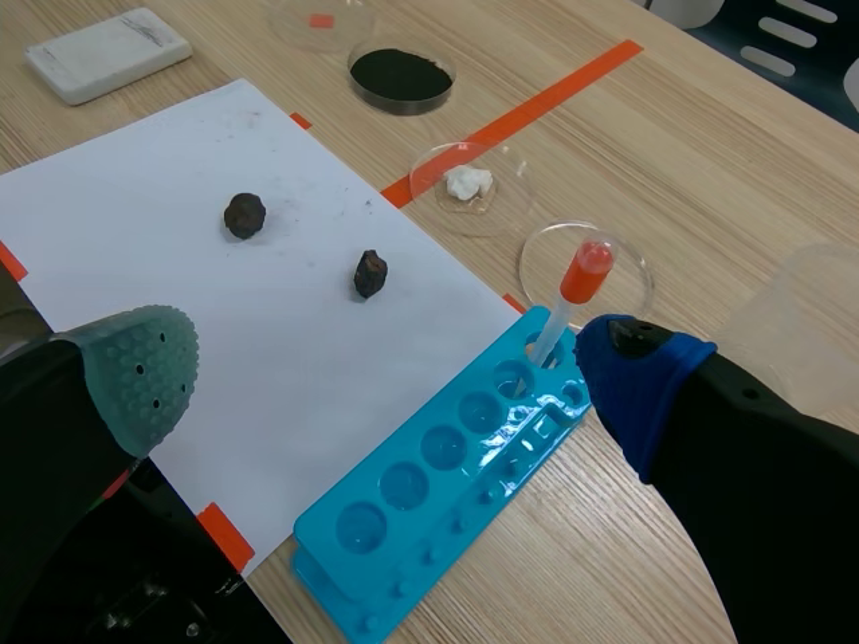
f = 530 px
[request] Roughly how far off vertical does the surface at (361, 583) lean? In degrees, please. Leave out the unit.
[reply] 83
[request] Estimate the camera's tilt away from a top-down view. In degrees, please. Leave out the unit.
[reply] 30
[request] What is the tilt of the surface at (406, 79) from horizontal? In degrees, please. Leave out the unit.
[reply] 2
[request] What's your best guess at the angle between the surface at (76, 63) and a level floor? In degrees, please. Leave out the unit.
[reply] 0
